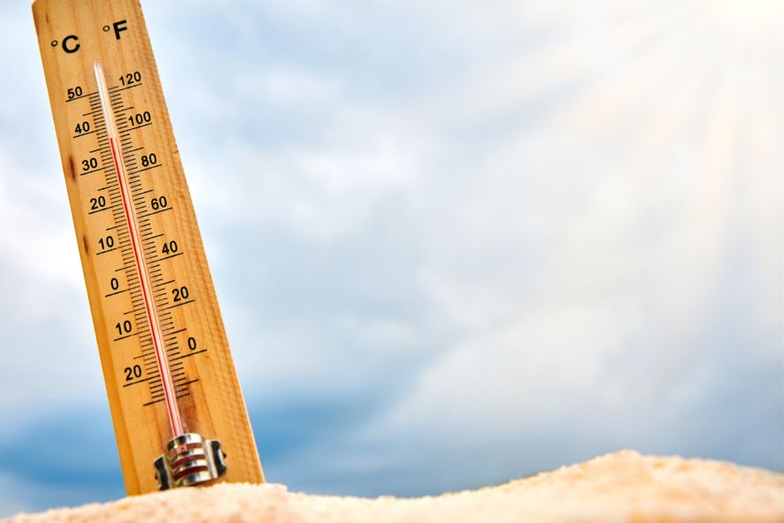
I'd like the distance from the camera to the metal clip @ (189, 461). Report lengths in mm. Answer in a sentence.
The depth at the metal clip @ (189, 461) is 381mm.
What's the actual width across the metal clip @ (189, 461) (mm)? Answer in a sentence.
The metal clip @ (189, 461) measures 21mm across.
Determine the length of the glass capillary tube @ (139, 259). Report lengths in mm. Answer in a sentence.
The longest side of the glass capillary tube @ (139, 259) is approximately 124mm.
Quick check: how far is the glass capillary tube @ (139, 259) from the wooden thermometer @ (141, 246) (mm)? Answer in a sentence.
The distance of the glass capillary tube @ (139, 259) from the wooden thermometer @ (141, 246) is about 6mm.
